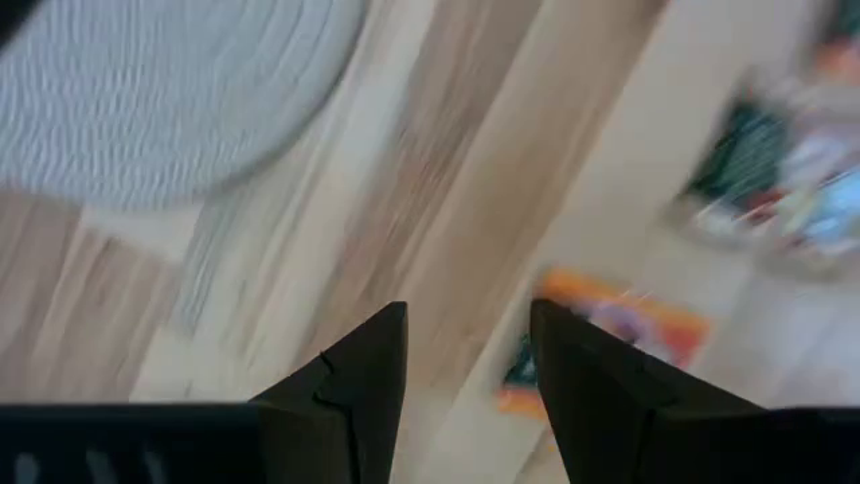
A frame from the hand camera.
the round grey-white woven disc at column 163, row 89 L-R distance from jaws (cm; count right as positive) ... -10.9
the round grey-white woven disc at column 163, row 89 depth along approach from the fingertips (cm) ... 7.1
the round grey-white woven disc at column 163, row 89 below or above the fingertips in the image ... above
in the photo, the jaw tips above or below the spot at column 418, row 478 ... above
